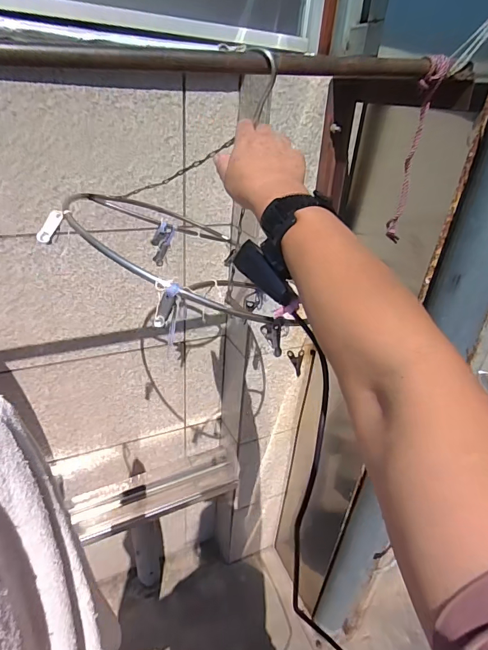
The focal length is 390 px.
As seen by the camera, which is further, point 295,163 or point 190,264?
point 190,264

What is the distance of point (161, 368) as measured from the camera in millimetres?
1060

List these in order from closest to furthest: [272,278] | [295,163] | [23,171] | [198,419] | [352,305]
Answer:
[352,305] < [272,278] < [295,163] < [23,171] < [198,419]

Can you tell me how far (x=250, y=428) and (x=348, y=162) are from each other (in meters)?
0.746

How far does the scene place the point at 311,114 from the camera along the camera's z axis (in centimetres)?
76.3

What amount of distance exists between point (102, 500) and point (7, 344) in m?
0.583

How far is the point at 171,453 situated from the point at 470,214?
1025 millimetres

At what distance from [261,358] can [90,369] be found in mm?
428

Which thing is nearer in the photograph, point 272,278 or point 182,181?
point 272,278

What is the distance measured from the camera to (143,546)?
1320 mm

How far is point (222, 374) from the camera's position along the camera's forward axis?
1165 millimetres

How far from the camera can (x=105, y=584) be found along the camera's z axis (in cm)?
138.1

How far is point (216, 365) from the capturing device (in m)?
1.141

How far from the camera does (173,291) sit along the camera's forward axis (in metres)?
0.362

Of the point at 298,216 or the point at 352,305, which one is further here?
the point at 298,216

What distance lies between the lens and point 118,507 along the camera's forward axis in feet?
3.891

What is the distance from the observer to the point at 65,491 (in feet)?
3.668

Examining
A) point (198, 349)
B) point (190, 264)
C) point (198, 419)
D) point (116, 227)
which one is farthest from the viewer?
point (198, 419)

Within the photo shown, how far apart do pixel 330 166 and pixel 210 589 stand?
151.2cm

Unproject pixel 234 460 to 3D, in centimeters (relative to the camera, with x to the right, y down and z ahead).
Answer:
(-3.0, 41.8, 121.1)

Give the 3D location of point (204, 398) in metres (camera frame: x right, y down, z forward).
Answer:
(-0.119, 0.221, 1.183)

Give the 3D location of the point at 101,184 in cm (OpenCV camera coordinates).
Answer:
(-28.2, -27.8, 78.1)

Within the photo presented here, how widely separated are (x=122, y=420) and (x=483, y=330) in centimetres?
90.2
